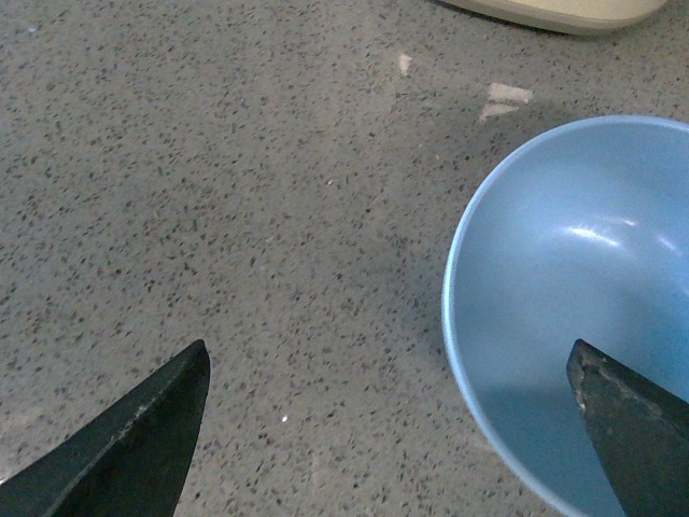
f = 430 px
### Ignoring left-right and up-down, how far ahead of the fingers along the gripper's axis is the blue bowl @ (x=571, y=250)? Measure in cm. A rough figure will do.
9

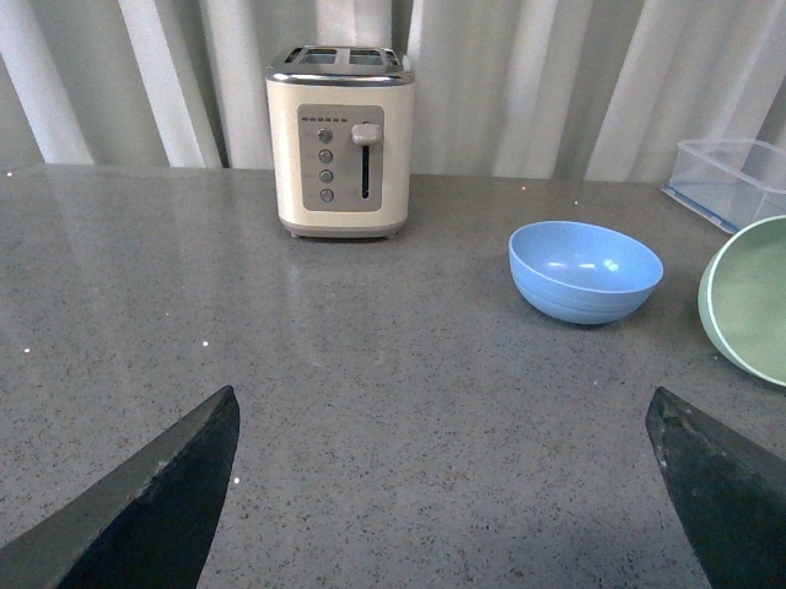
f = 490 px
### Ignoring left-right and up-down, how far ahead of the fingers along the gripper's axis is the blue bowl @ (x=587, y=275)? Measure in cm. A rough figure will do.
36

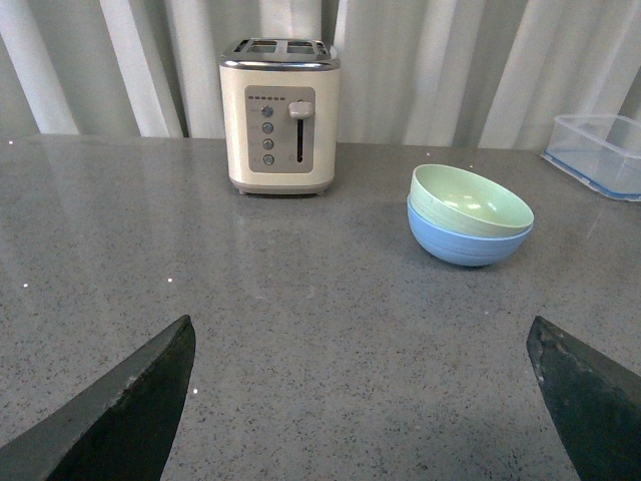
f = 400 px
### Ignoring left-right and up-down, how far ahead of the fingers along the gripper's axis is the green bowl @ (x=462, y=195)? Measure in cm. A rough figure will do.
38

